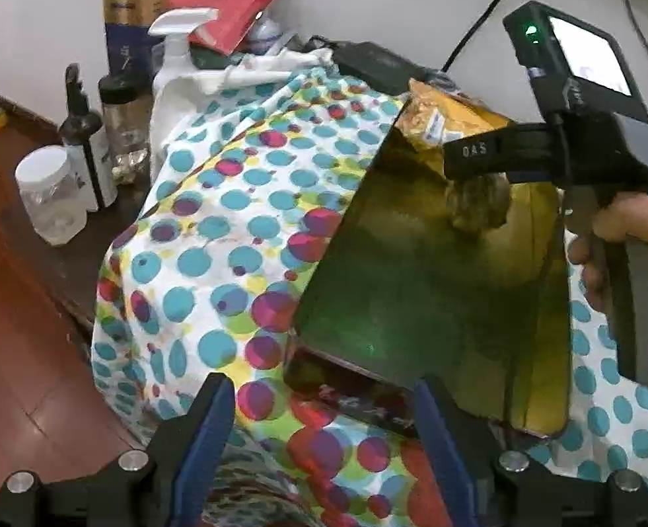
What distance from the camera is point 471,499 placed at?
0.218 feet

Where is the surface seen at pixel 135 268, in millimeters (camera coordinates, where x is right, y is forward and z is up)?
(-132, 261, -3)

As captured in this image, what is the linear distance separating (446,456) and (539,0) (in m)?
0.552

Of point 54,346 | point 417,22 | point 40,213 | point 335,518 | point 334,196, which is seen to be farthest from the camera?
point 54,346

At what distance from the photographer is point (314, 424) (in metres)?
0.212

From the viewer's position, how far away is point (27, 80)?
1126 mm

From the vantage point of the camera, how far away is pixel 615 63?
0.177 m

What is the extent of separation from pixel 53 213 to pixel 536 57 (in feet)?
1.657

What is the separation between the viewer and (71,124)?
386 mm

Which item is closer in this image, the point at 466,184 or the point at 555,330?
the point at 555,330

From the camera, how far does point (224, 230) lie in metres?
0.293

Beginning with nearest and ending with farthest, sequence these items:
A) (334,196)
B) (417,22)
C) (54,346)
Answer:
(334,196), (417,22), (54,346)

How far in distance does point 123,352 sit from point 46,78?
1288 millimetres

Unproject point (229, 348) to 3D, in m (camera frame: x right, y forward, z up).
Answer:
(-0.056, 0.233, -0.051)

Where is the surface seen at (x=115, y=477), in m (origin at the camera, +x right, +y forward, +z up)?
(-0.043, 0.066, -0.043)

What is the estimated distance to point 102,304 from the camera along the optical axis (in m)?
0.300

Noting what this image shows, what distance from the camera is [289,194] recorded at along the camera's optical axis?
330 millimetres

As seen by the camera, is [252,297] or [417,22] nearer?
[252,297]

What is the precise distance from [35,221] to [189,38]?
30.4 cm

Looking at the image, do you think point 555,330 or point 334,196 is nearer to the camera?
point 555,330

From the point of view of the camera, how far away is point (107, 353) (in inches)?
13.03

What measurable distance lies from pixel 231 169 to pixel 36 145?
1469 mm

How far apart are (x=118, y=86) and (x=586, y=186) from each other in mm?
522
